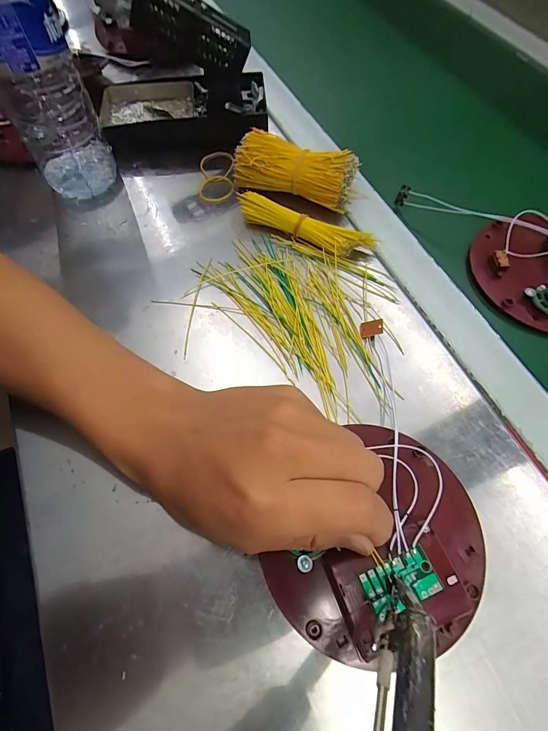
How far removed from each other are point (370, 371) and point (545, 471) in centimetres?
12.1

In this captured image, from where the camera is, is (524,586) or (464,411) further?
(464,411)

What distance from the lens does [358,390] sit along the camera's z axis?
23.9 cm

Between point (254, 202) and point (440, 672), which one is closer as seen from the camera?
point (440, 672)

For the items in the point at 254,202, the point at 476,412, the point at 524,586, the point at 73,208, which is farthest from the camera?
the point at 73,208

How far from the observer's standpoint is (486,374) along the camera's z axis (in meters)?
0.248

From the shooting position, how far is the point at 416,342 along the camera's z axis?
259mm

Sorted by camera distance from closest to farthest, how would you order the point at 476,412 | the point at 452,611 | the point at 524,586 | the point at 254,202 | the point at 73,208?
the point at 452,611 < the point at 524,586 < the point at 476,412 < the point at 254,202 < the point at 73,208

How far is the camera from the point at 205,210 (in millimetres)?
465

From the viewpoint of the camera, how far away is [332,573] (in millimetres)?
177

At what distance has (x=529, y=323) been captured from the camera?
264 millimetres

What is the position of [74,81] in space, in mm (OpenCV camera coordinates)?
(-152, -215, 275)

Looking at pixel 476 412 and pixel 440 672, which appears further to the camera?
pixel 476 412

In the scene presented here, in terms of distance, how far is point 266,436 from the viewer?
0.149m

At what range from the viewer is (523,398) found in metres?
0.237

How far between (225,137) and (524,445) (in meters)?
0.374

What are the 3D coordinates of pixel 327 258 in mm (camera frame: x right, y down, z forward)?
(43, -86, 290)

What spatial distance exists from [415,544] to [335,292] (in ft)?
0.587

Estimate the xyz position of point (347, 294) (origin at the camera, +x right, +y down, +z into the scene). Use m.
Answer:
(0.057, -0.055, 0.277)

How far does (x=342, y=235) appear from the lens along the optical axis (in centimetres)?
28.4

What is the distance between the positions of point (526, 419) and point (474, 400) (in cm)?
3.2

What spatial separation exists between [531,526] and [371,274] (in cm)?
19.8

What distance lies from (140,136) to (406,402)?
355mm
